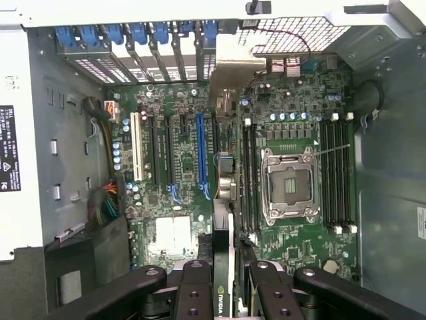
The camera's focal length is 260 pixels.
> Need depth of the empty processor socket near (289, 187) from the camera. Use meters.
Approximately 0.348 m.
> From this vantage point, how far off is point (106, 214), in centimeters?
Approximately 29.7 cm.
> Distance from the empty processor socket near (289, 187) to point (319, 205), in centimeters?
Approximately 4.8 cm.
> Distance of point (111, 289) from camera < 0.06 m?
Nope.
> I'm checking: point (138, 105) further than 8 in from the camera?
Yep.
